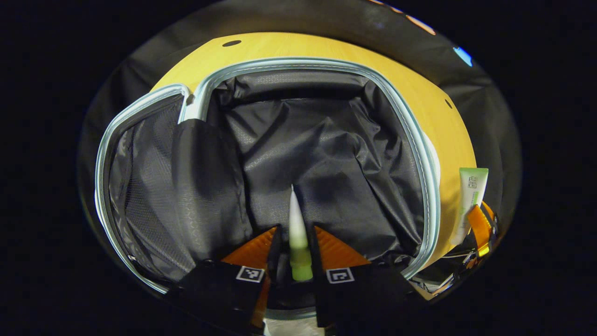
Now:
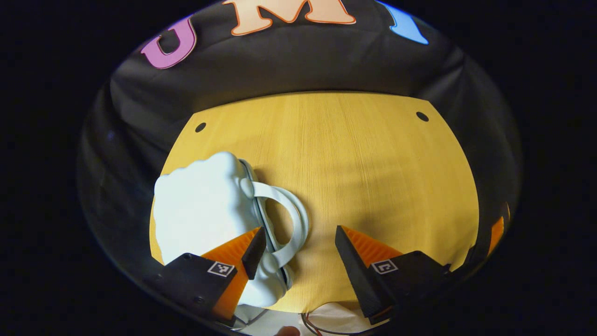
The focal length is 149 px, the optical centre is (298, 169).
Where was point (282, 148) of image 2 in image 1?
hidden
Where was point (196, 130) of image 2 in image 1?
[224, 45]
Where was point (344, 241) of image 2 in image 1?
on the gripper
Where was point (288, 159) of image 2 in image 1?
hidden
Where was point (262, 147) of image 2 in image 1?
hidden
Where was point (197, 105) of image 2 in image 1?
[227, 24]
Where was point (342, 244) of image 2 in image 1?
on the gripper
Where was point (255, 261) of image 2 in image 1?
on the gripper
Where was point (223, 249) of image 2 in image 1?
on the gripper
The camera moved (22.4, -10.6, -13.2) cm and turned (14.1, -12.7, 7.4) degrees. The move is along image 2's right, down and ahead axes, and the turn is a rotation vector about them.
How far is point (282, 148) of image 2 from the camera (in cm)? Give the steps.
Same point in image 1: hidden, so can't triangulate
Depth by eye: about 38.6 cm
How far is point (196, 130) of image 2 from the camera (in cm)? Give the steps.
Same point in image 1: (224, 45)
Lens distortion: too large to triangulate
Depth by eye: about 47.5 cm
